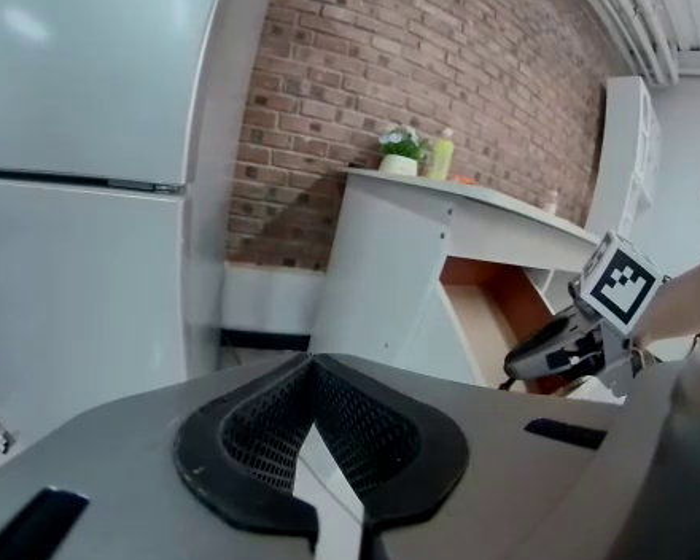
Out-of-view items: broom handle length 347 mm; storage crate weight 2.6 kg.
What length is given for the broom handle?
347 mm
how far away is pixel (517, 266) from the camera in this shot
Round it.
0.50 metres
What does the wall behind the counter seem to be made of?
The wall seems to be made of brick.
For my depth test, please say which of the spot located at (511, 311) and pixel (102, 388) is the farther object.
The spot located at (511, 311)
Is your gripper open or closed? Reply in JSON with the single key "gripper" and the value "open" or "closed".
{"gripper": "open"}
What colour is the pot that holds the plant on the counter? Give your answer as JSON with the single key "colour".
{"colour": "white"}
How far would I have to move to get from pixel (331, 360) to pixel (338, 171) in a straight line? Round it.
0.76 metres
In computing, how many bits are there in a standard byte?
Eight bits
